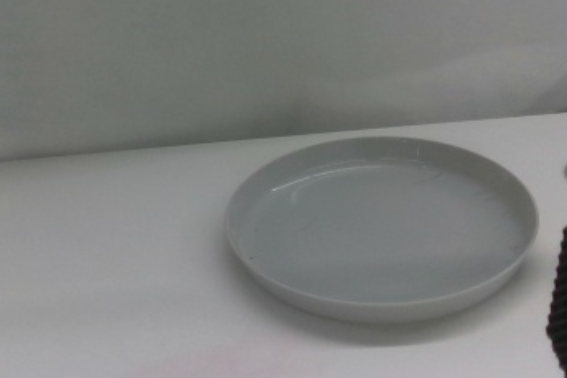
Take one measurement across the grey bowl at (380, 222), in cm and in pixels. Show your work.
Actual size ≈ 18.2 cm
Opposite edges: (225, 230), (536, 230)
Size in the image = 536 − 225 = 311 px
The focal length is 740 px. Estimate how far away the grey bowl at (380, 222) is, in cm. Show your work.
Depth = focal length × actual size / size in the image = 740 × 18.2 / 311 = 43.3 cm
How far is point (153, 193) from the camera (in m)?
0.547
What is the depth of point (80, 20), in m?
0.584
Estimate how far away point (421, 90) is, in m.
0.616
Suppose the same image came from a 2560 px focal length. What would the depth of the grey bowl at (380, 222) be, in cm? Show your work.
Depth = focal length × actual size / size in the image = 2560 × 18.2 / 311 = 149.8 cm
